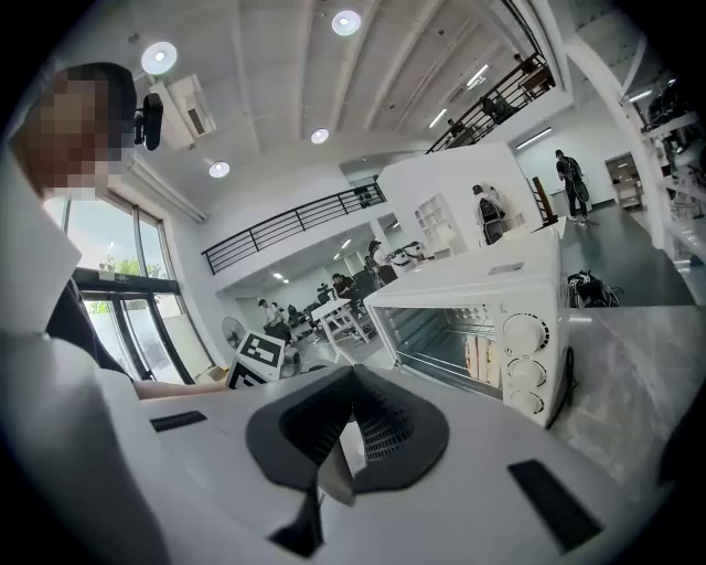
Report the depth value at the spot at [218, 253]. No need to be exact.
Approx. 4.0 m.
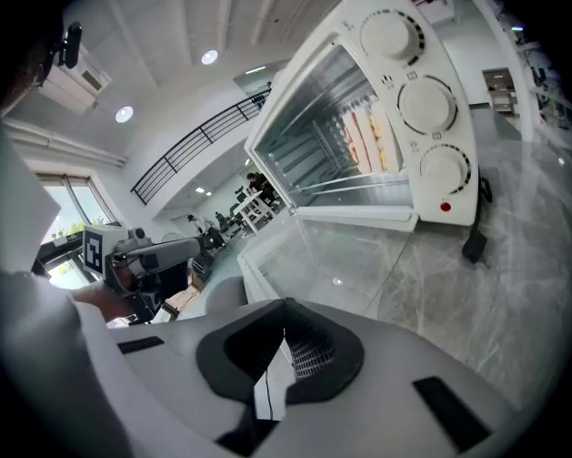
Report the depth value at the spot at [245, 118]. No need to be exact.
Approx. 3.9 m.
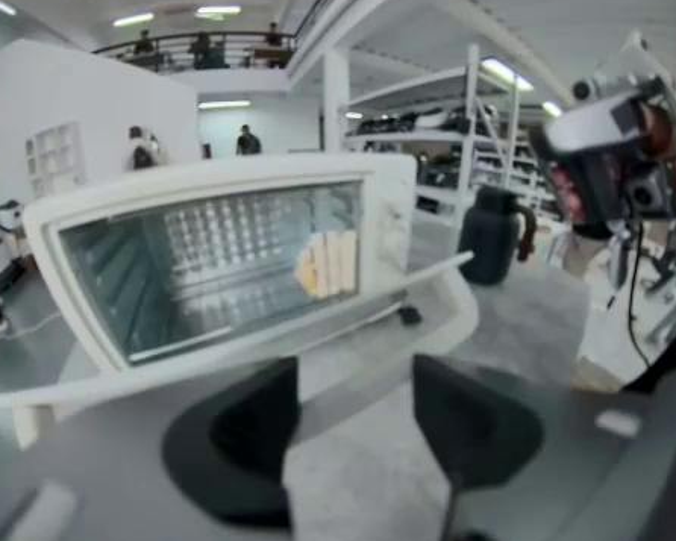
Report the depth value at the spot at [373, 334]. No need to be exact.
Approx. 0.4 m.
